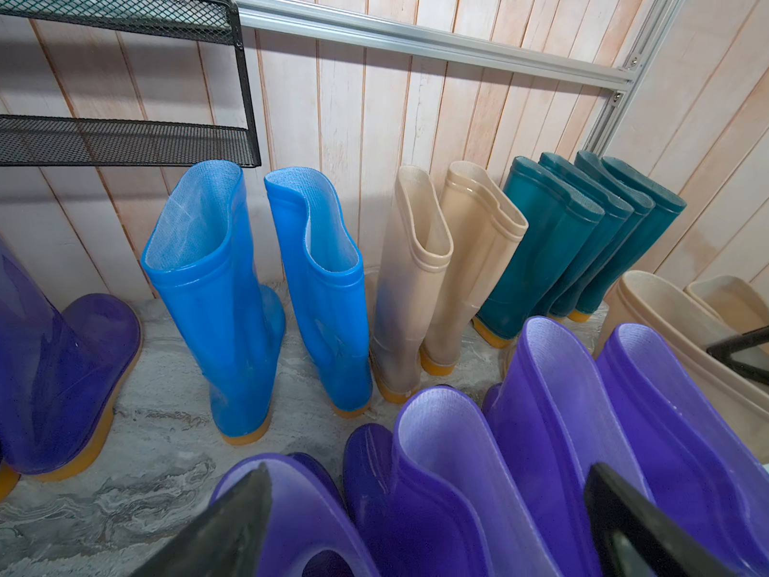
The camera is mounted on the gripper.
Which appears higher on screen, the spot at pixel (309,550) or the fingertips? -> The fingertips.
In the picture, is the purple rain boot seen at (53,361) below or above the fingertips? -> Above.
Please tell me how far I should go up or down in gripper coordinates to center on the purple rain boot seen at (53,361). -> 110 millimeters down.
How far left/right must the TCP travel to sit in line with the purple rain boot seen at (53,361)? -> 370 millimeters left.
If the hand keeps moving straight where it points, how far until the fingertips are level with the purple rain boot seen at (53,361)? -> 194 millimeters.
